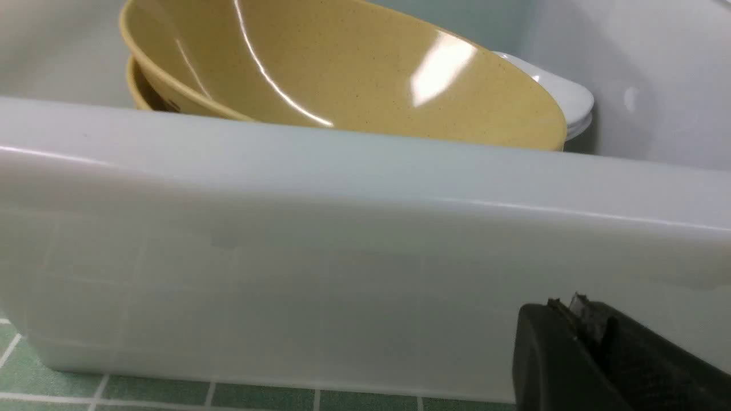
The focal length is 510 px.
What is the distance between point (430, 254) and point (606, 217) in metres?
0.048

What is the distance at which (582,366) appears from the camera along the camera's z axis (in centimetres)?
8.9

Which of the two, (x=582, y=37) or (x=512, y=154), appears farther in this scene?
(x=582, y=37)

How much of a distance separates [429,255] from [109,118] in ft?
0.313

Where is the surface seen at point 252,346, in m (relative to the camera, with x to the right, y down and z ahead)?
(-0.046, 0.053, 0.204)

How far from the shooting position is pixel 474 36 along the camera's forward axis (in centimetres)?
60.0

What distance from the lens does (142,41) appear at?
0.247 meters

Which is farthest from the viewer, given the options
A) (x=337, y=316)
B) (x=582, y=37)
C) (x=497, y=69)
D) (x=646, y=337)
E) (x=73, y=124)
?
(x=582, y=37)

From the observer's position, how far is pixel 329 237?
0.138m

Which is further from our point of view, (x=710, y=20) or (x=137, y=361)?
(x=710, y=20)

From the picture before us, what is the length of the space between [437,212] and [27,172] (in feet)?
0.342

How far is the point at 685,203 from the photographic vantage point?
0.145m

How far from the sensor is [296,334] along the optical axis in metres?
0.195

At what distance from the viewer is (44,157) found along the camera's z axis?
0.426 ft

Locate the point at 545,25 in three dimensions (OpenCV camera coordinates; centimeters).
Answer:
(19.0, -20.0, 55.4)

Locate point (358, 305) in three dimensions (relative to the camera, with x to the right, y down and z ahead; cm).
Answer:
(-0.3, 3.2, 17.6)

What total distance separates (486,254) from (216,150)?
0.079m

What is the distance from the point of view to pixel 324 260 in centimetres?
15.6

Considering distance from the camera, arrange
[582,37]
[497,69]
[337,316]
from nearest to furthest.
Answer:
[337,316]
[497,69]
[582,37]

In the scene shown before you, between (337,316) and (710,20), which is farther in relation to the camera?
(710,20)

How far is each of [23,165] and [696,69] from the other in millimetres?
355

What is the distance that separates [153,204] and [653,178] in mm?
139

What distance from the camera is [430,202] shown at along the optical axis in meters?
0.132
